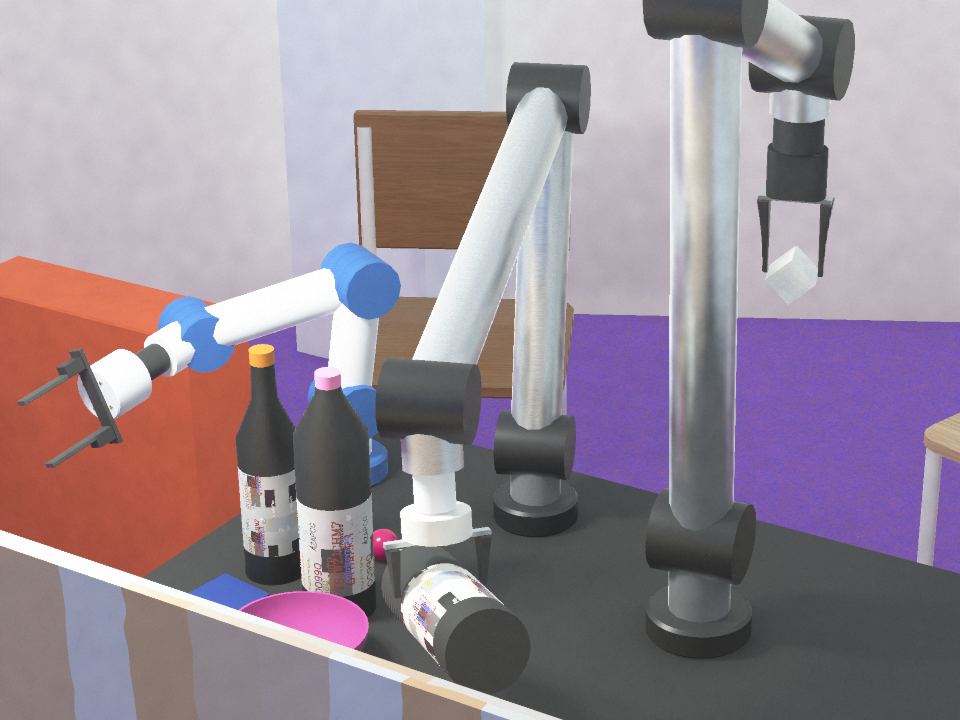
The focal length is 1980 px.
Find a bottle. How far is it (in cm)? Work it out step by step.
Position in the image: (334, 496)
Endpoints: (327, 367), (338, 595)
Span in the image = √((338 - 327)² + (595 - 367)²) = 228 px
Physical span ≈ 27.7 cm
Distance from the camera = focal length · physical span / span in the image = 1980 · 27.7 / 228 = 240.6 cm
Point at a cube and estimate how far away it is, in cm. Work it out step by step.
Position in the image: (792, 275)
Endpoints: (775, 290), (809, 259)
Span in the image = √((809 - 775)² + (290 - 259)²) = 46 px
Physical span ≈ 5.9 cm
Distance from the camera = focal length · physical span / span in the image = 1980 · 5.9 / 46 = 254.0 cm
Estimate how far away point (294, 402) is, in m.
4.643
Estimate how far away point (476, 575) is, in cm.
245.8
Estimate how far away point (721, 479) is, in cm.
220.7
